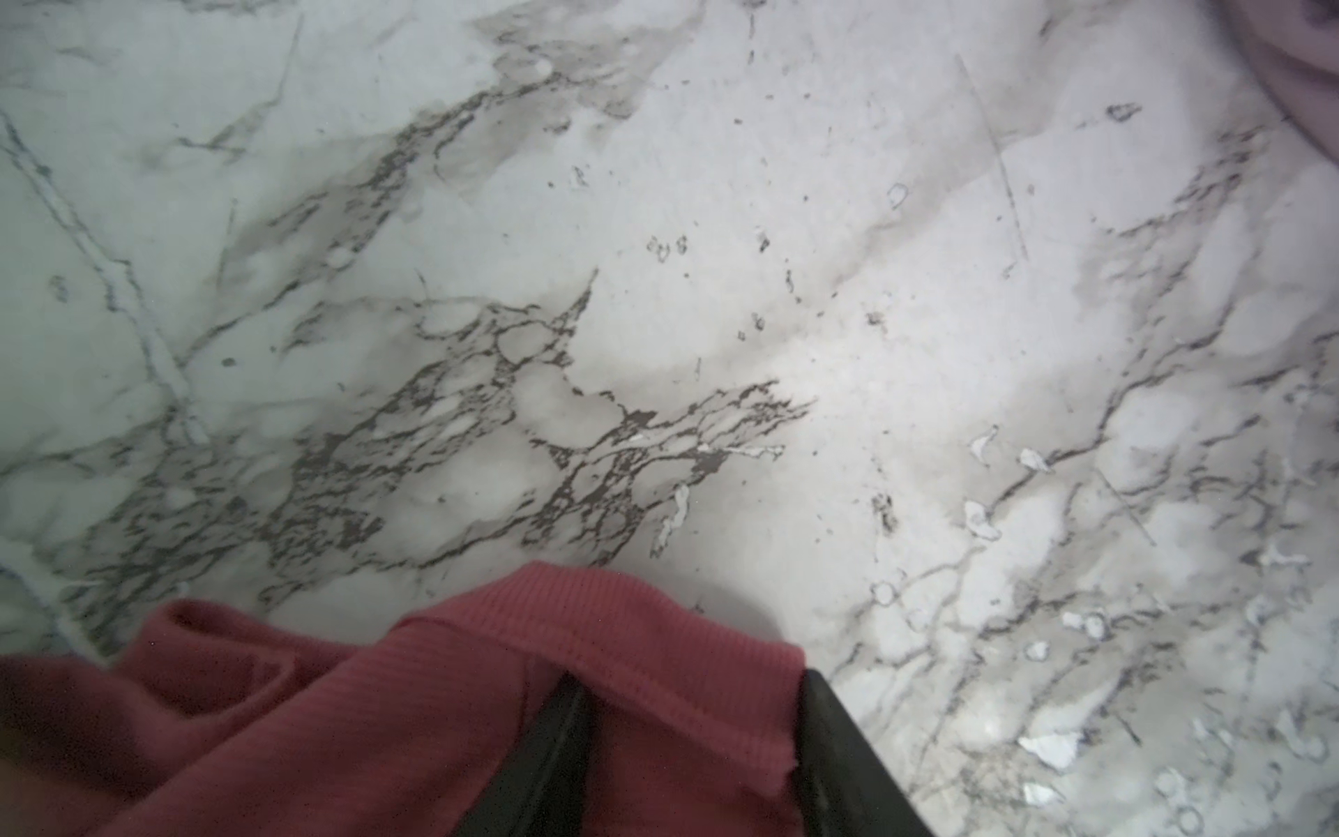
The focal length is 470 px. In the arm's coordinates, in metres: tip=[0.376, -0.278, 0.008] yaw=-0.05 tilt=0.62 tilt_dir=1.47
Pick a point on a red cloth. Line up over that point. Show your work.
Red cloth: at (244, 727)
Where the gripper would land: (685, 701)
Offset right in the image ~ -0.080 m
Offset up in the image ~ 0.000 m
Image right, in the arm's axes = (cos(yaw), sin(yaw)) = (cos(-0.05), sin(-0.05)) = (0.999, -0.050)
Image up, in the arm's axes = (-sin(yaw), cos(yaw)) = (0.050, 0.999)
Move = offset right * image right + offset up * image up = -0.080 * (0.999, -0.050) + 0.000 * (0.050, 0.999) = (-0.080, 0.004) m
New position = tip + move = (0.376, -0.278) + (-0.080, 0.004) = (0.296, -0.274) m
Distance to move = sqrt((-0.080)**2 + 0.004**2) = 0.080 m
Lined up before moving (within 0.02 m)? 0.080 >= 0.02, so no
